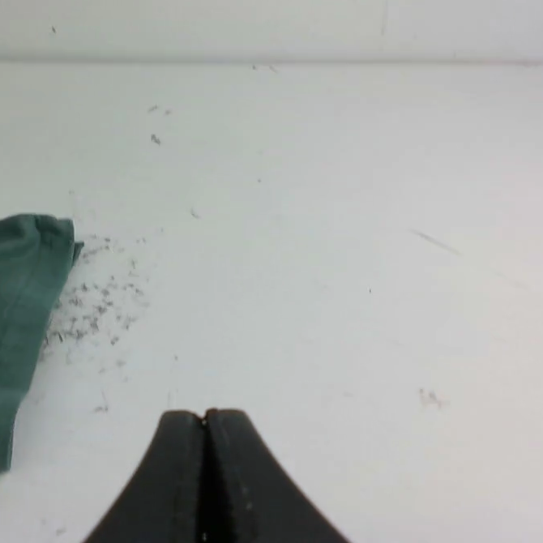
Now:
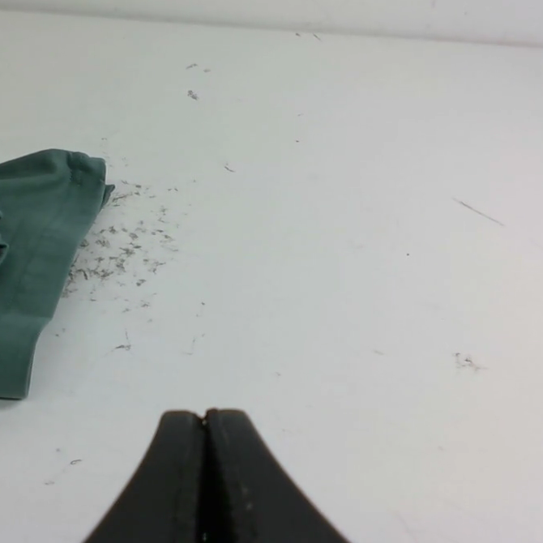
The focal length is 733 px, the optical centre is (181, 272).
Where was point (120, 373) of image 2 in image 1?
[99, 437]
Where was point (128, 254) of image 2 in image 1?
[101, 312]
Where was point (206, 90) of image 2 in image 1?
[167, 133]
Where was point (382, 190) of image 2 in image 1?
[342, 224]
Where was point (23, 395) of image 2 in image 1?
[5, 468]
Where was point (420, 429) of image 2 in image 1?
[388, 471]
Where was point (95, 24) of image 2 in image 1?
[55, 71]
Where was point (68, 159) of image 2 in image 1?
[37, 222]
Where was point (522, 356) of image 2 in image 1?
[482, 386]
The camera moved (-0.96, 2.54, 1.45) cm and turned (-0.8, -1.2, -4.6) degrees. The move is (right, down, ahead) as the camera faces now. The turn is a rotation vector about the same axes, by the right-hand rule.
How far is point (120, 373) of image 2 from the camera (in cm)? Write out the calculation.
In image 1: (99, 437)
Lens distortion: small
Corrected for the turn = (99, 437) rotated by (0.8, 1.2, 4.6) degrees = (102, 419)
Disparity in y = 419 - 373 = 46 px
Pixels from centre = 419 - 272 = 147 px
Depth = (focal length · move down - pixels from centre · move ahead) / disparity = (733 · 2.54 - 147 · 1.45) / 46 = (1861.82 - 213.15) / 46 = 1648.67 / 46 = 35.8 cm
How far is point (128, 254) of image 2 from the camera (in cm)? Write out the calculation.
In image 1: (101, 312)
Lens distortion: small
Corrected for the turn = (101, 312) rotated by (0.8, 1.2, 4.6) degrees = (114, 296)
Disparity in y = 296 - 254 = 42 px
Pixels from centre = 296 - 272 = 24 px
Depth = (focal length · move down - pixels from centre · move ahead) / disparity = (733 · 2.54 - 24 · 1.45) / 42 = (1861.82 - 34.8) / 42 = 1827.02 / 42 = 43.5 cm
